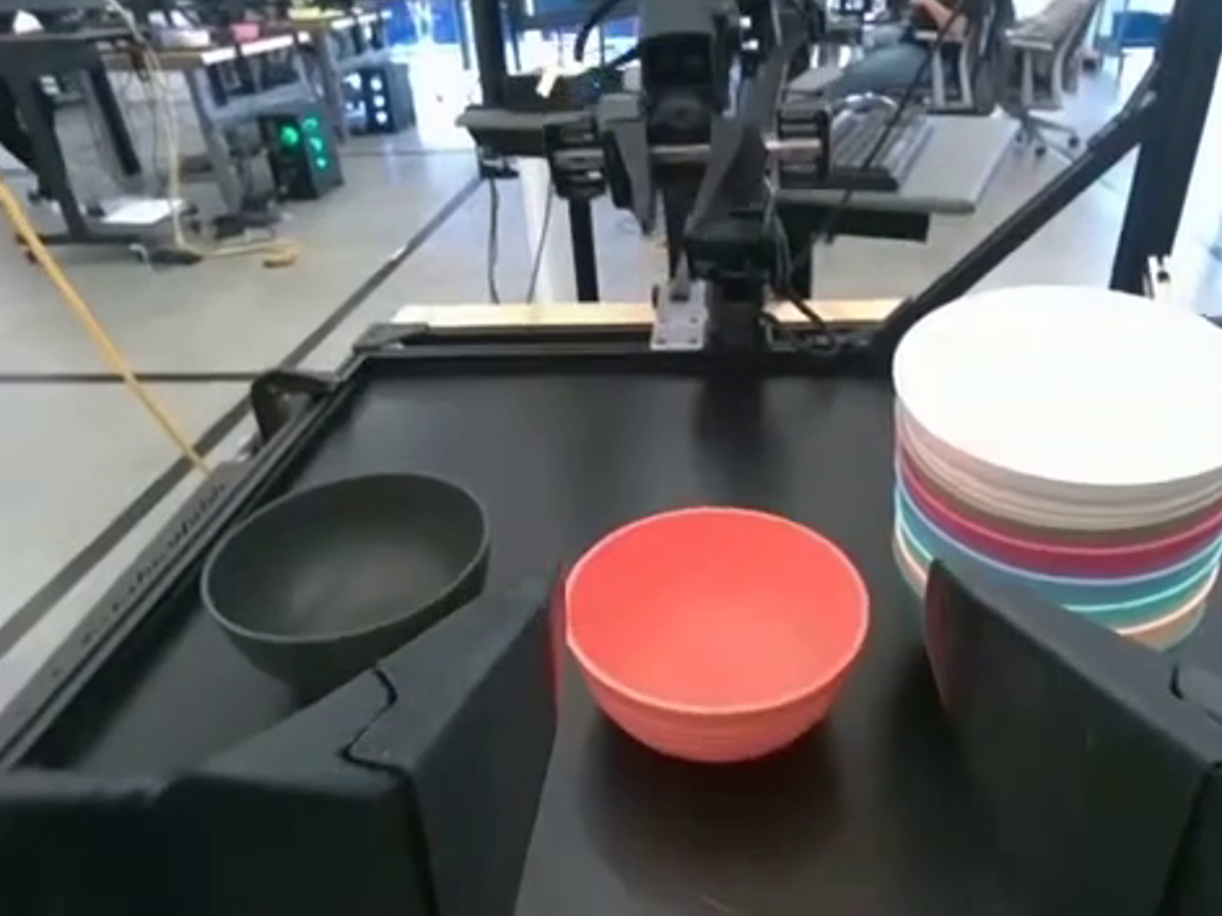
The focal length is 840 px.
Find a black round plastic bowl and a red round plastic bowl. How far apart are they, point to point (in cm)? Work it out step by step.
Black round plastic bowl: at (351, 564), depth ≈ 50.9 cm
Red round plastic bowl: at (714, 600), depth ≈ 47.9 cm
Difference in the image plane ≈ 22.0 cm
Depth difference = 50.9 - 47.9 = 3.0 cm
Total distance = sqrt(difference in the image plane^2 + depth difference^2) = sqrt(22.0^2 + 3.0^2) = 22.2 cm
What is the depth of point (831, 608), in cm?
43.4
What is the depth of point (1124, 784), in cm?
6.7
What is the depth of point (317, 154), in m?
5.019
